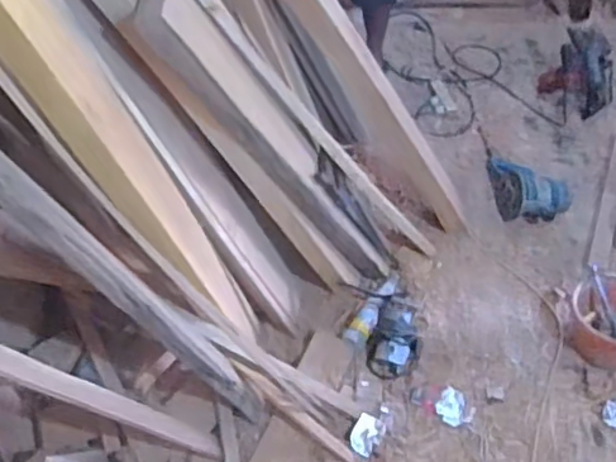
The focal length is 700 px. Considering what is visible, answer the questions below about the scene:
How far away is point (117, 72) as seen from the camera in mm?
1225

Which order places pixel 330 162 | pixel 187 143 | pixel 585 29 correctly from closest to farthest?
pixel 187 143 < pixel 330 162 < pixel 585 29

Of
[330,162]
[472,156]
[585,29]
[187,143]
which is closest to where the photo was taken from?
[187,143]

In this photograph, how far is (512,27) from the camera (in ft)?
8.637

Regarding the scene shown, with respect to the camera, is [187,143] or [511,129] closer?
[187,143]

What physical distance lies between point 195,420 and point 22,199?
0.764m

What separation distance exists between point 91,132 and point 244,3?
42.0cm

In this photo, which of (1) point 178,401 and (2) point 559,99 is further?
(2) point 559,99

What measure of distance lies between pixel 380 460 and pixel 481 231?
2.596 feet

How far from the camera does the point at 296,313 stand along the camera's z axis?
73.51 inches

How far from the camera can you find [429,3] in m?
2.592

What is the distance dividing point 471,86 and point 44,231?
1.696 meters

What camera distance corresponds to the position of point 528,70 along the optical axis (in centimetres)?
252.0

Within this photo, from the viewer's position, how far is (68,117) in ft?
3.624

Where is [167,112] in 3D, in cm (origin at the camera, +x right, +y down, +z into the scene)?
(-26.7, -22.7, 134.9)

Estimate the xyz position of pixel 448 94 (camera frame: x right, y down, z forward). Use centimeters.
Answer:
(47.7, -46.4, 236.2)

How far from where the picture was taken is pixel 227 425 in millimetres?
1638

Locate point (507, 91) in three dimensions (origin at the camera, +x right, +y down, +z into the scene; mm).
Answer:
(702, -488, 2434)

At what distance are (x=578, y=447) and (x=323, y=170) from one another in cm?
89.5

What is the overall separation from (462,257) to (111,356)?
0.969 m

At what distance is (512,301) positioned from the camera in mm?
1908

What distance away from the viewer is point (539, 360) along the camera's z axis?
5.913ft

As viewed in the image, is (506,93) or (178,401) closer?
(178,401)
